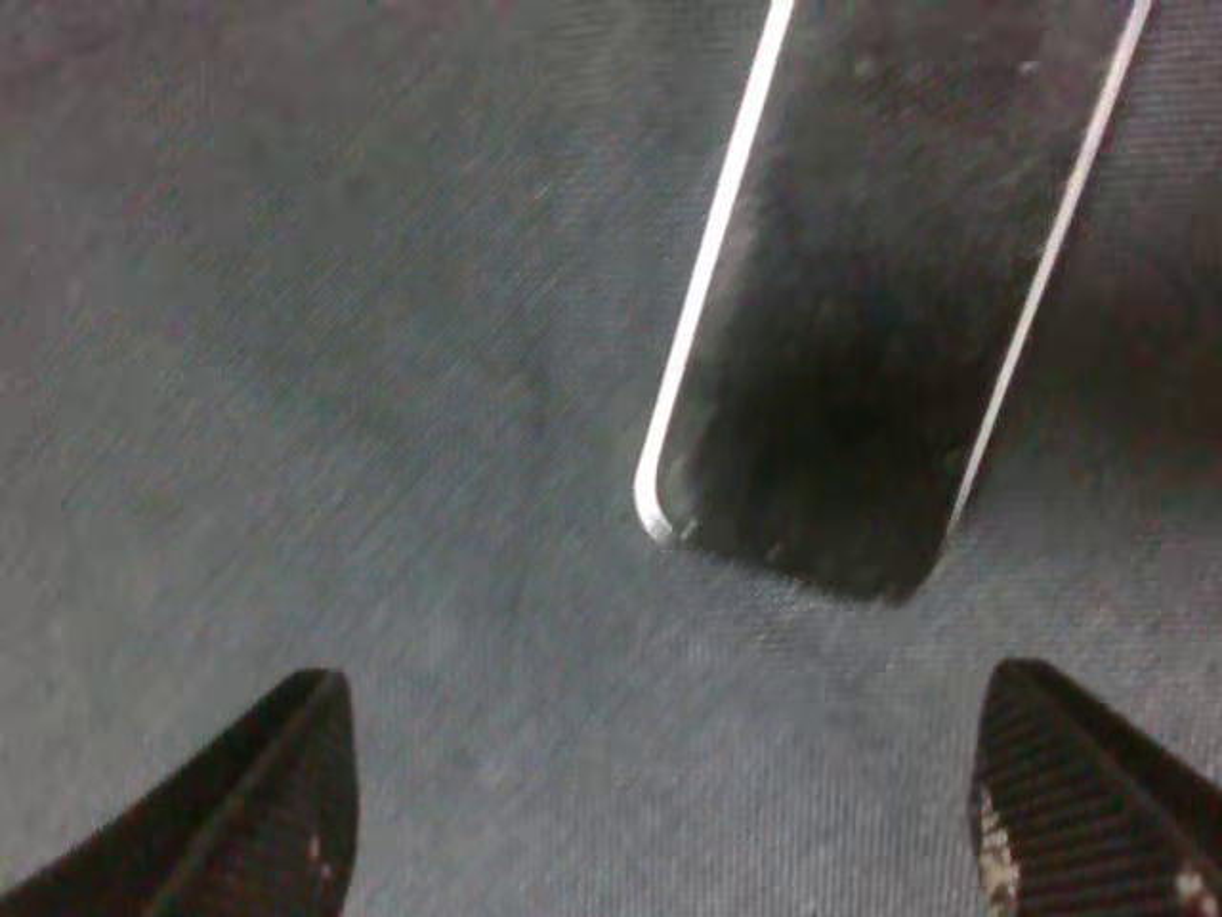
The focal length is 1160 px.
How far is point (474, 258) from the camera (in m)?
0.237
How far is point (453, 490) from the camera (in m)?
0.248
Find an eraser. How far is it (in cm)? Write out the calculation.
Pixel: (898, 268)
Endpoints: (711, 209), (1036, 313)
Span in the image = √((1036 − 711)² + (313 − 209)²) = 341 px
Physical span ≈ 6.1 cm
Distance from the camera = focal length × physical span ÷ span in the image = 1160 × 6.1 ÷ 341 = 20.8 cm
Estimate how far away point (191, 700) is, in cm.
27.1
